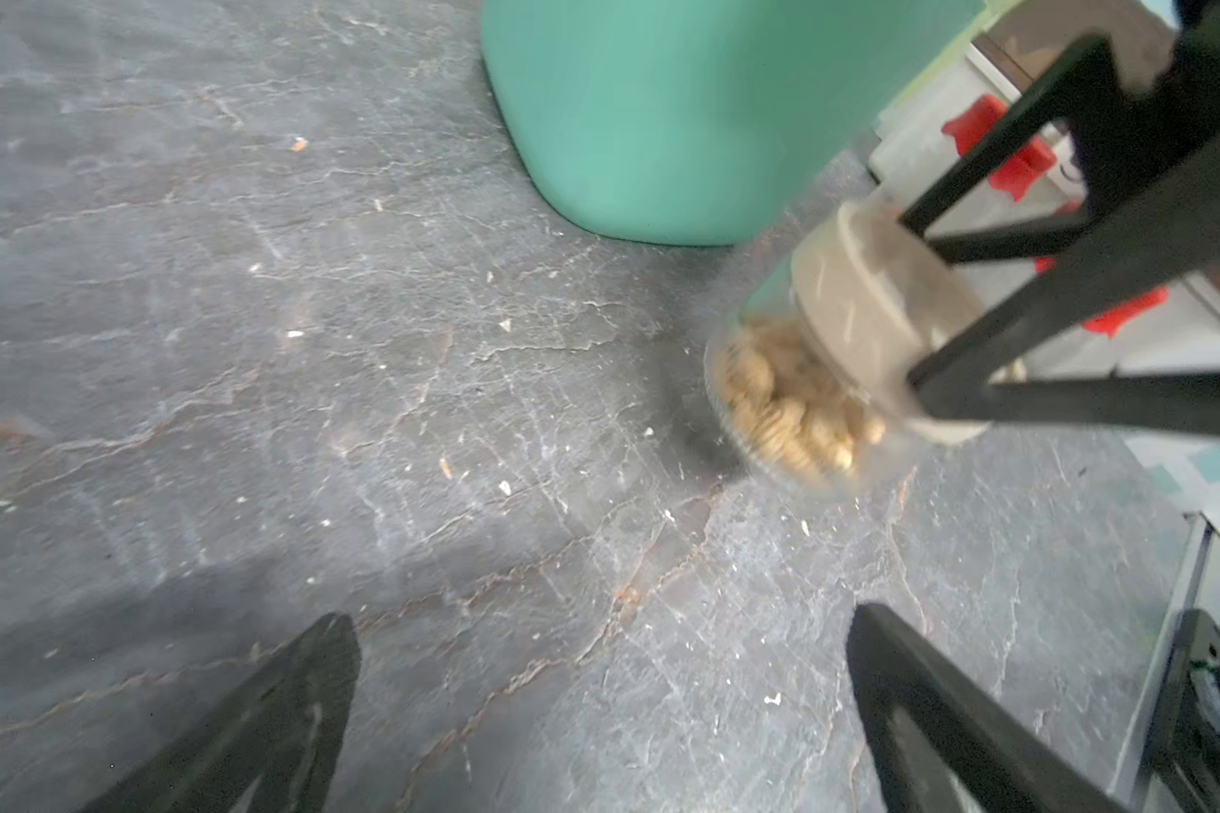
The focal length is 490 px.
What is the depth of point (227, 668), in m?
0.12
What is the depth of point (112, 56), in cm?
18.2
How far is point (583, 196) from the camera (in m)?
0.24
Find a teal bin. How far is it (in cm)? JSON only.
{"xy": [690, 68], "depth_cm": 19.0}
